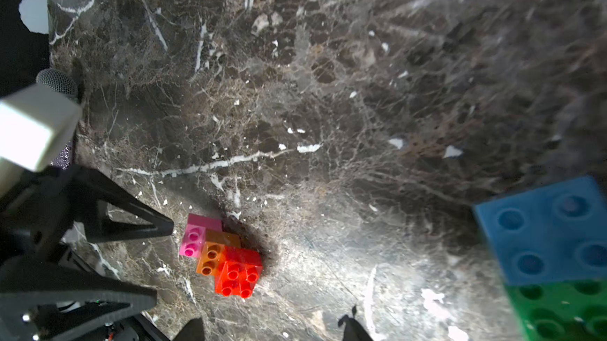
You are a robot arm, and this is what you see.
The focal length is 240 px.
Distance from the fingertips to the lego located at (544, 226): 10.9 cm.
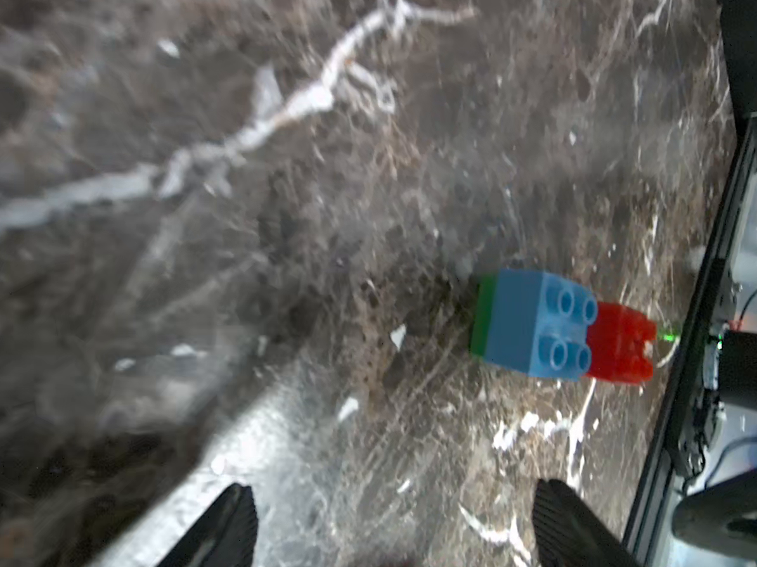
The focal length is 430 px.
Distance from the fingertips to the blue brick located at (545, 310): 7.7 cm.
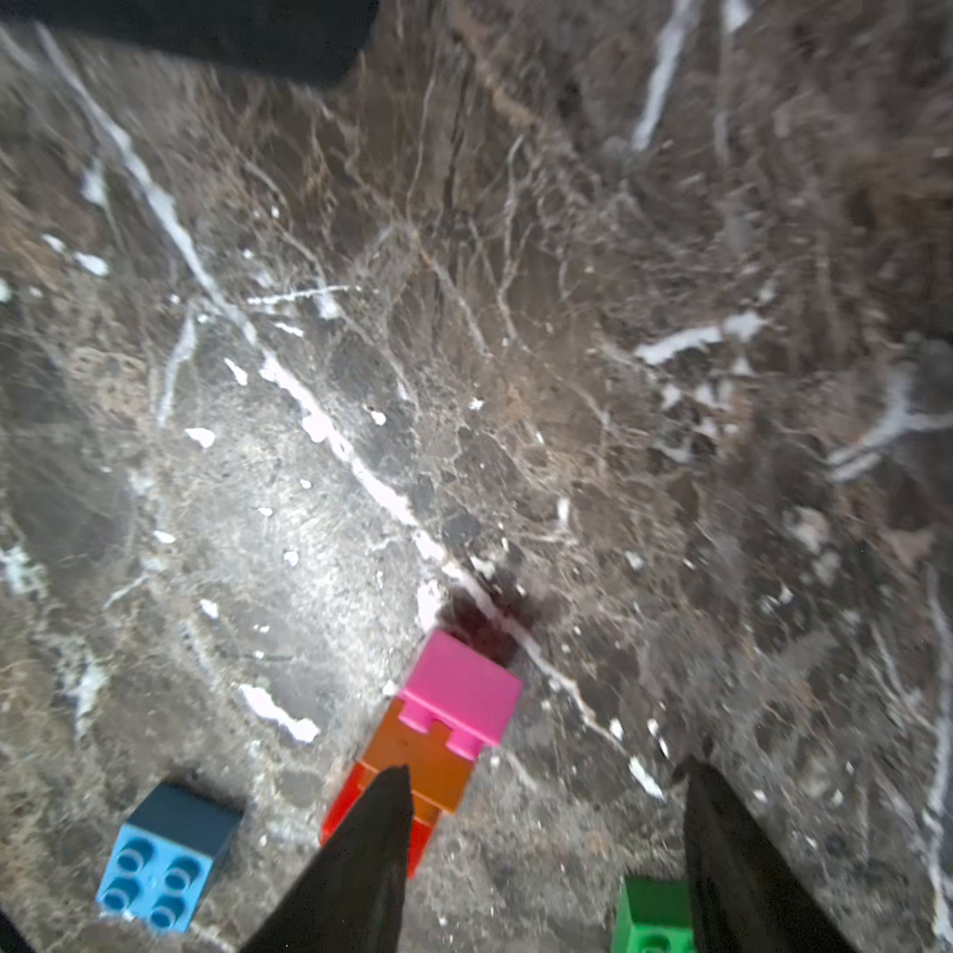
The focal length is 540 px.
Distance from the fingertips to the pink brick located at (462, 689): 6.4 cm.
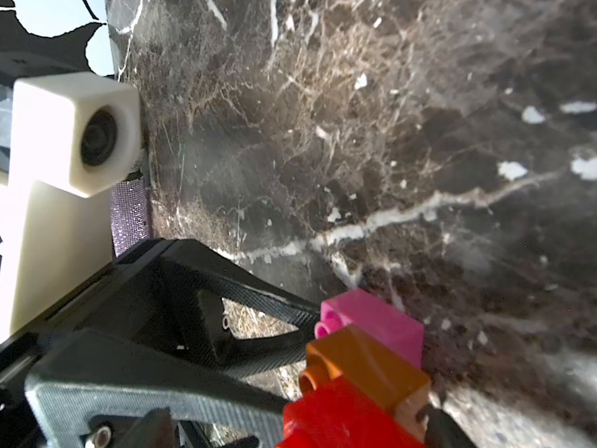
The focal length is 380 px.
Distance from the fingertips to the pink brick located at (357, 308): 4.7 cm.
